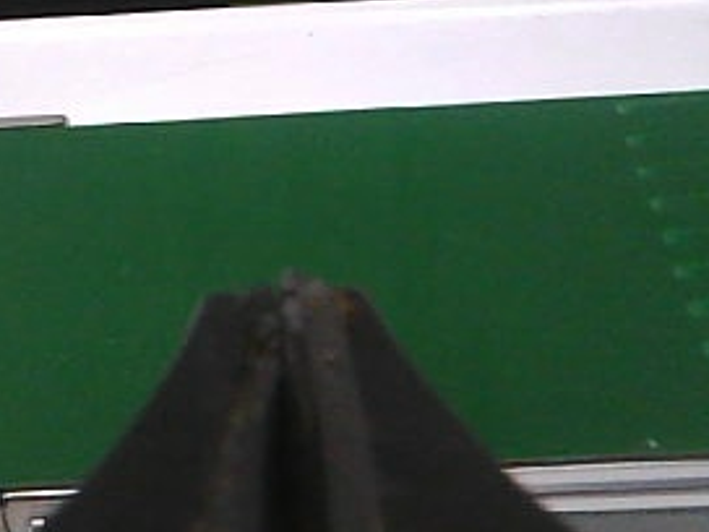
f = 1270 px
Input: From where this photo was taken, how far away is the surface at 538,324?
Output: 38.3 cm
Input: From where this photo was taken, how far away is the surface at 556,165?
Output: 43.0 cm
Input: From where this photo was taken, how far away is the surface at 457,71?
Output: 57.4 cm
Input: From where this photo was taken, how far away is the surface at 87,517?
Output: 7.9 cm
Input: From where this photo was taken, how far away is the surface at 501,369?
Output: 37.2 cm
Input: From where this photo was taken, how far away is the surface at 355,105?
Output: 56.1 cm
